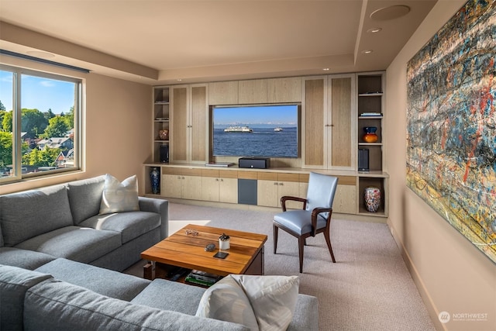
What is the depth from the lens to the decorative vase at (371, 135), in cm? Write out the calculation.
Opposite edges: (370, 126), (370, 142)
True size across the view: about 26.8 cm
Size in the image = 142 - 126 = 16 px
Focal length: about 280 px
Distance = focal length * true size / size in the image = 280 * 26.8 / 16 = 469.0 cm
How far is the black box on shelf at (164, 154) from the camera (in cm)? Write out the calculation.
Opposite edges: (164, 144), (164, 162)
True size across the view: about 38.8 cm
Size in the image = 162 - 144 = 18 px
Distance = focal length * true size / size in the image = 280 * 38.8 / 18 = 603.6 cm
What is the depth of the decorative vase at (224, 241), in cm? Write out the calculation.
Opposite edges: (224, 233), (224, 250)
True size across the view: about 14.1 cm
Size in the image = 250 - 233 = 17 px
Distance = focal length * true size / size in the image = 280 * 14.1 / 17 = 232.2 cm
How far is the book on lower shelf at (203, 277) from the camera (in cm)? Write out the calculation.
Opposite edges: (186, 275), (216, 281)
True size across the view: about 23.6 cm
Size in the image = sqrt((216 - 186)^2 + (281 - 275)^2) = 31 px
Distance = focal length * true size / size in the image = 280 * 23.6 / 31 = 213.2 cm
